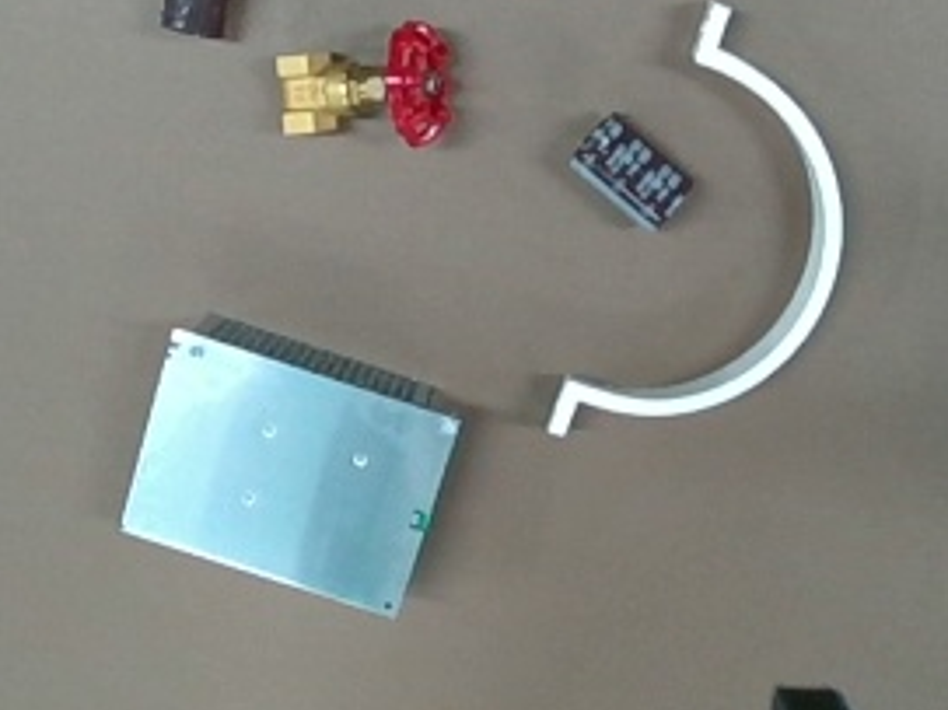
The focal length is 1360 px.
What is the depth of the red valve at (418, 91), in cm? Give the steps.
Physical span: about 5.0 cm
Opposite edges: (415, 22), (421, 144)
Span in the image = sqrt((421 - 415)^2 + (144 - 22)^2) = 122 px
Depth = focal length * physical span / span in the image = 1360 * 5.0 / 122 = 55.7 cm
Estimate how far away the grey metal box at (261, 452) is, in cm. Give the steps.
Physical span: about 12.8 cm
Opposite edges: (153, 417), (432, 508)
Span in the image = sqrt((432 - 153)^2 + (508 - 417)^2) = 293 px
Depth = focal length * physical span / span in the image = 1360 * 12.8 / 293 = 59.4 cm
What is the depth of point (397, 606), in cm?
60.1
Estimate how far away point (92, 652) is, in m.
0.66
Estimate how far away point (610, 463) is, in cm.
62.2
